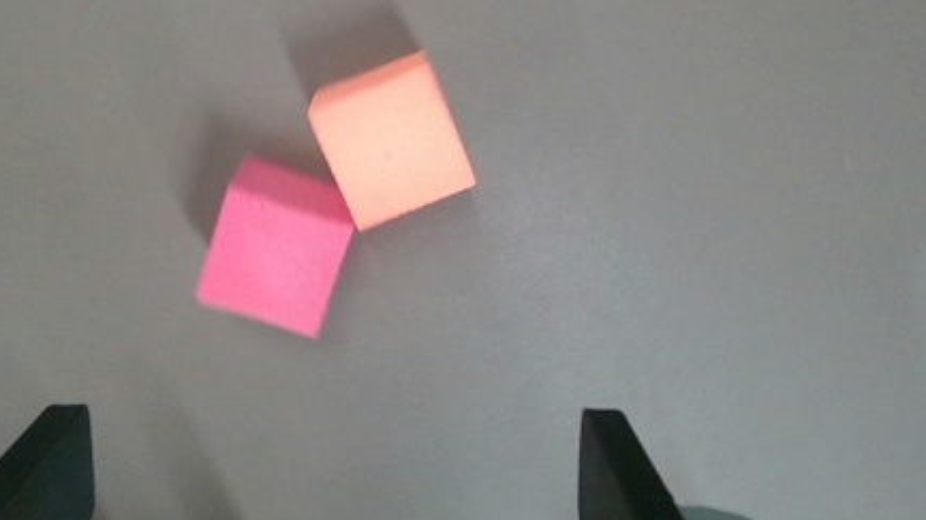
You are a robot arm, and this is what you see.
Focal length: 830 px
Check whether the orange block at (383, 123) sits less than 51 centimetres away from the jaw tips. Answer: yes
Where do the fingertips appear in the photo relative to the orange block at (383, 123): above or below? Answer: The fingertips appear below the orange block at (383, 123) in the photo.
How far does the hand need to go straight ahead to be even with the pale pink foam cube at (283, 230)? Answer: Around 9.0 inches to go.
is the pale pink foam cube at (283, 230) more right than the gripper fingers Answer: no
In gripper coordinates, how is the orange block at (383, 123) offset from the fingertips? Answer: Go 0.3 inches to the right, 2.0 inches up and 8.7 inches forward.
